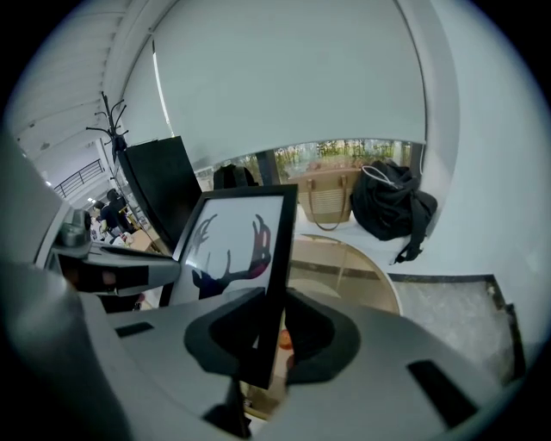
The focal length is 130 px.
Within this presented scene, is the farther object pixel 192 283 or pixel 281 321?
pixel 192 283

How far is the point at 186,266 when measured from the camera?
0.446 ft

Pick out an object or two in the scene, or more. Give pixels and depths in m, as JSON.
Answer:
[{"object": "woven bag", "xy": [331, 202], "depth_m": 0.600}, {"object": "black backpack", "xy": [392, 208], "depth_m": 0.394}]

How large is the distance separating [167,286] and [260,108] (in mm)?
803

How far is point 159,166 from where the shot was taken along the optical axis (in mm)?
534

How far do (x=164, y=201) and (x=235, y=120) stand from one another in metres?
0.62

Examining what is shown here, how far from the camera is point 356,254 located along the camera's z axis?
421 mm

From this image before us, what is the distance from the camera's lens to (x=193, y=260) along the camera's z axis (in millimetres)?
137

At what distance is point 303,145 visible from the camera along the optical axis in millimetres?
619

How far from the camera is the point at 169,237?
0.61m

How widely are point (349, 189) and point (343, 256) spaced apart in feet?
0.99

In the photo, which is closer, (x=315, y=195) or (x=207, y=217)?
(x=207, y=217)

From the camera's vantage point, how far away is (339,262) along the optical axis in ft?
1.63

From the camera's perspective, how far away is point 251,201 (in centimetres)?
14.9

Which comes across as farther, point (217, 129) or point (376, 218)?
point (217, 129)

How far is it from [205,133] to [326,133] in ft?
2.63

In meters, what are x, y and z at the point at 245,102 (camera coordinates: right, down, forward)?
(-0.170, -0.647, 0.561)

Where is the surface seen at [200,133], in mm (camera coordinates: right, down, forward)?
(-560, -629, 772)
